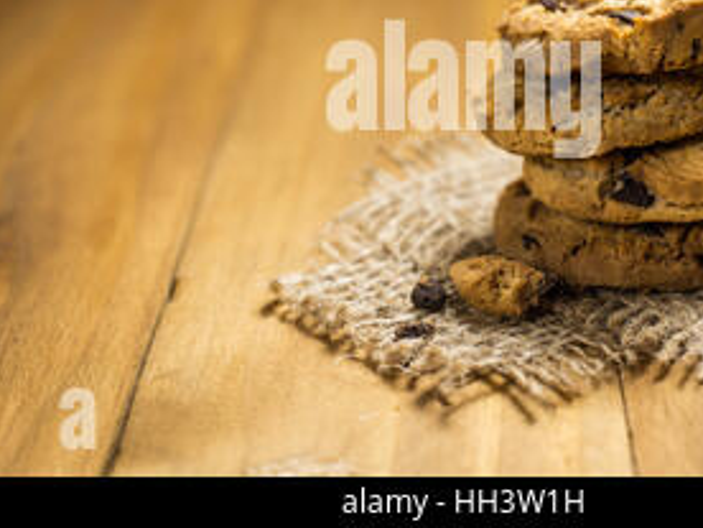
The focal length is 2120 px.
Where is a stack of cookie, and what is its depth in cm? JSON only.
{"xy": [648, 133], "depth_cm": 46.1}
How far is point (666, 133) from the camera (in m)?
0.46
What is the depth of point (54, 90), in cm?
63.3
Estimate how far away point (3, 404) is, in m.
0.45
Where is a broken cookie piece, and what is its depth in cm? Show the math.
Location: (497, 284)
Edges: (449, 274), (541, 294)
Apparent span = √((541 - 449)² + (294 - 274)²) = 94 px
Real span ≈ 2.1 cm
Depth = focal length · real span / apparent span = 2120 · 2.1 / 94 = 47.4 cm
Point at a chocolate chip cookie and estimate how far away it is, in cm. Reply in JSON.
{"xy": [681, 172], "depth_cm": 46.2}
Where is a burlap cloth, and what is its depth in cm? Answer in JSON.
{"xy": [582, 340], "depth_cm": 45.3}
